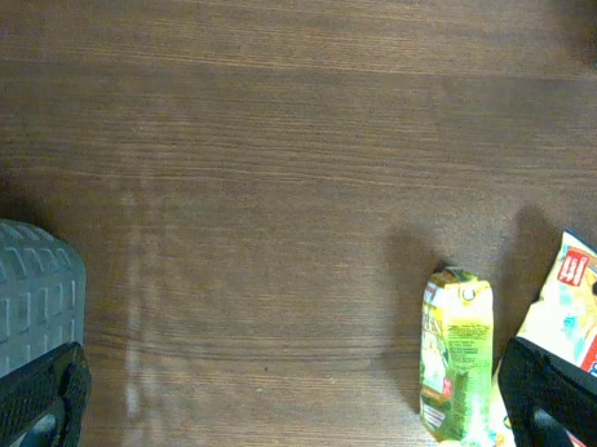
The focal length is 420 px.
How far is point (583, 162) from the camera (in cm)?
39.0
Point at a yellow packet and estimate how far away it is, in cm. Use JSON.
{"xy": [458, 311], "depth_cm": 33.3}
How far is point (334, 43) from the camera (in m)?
0.392
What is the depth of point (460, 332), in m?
0.331
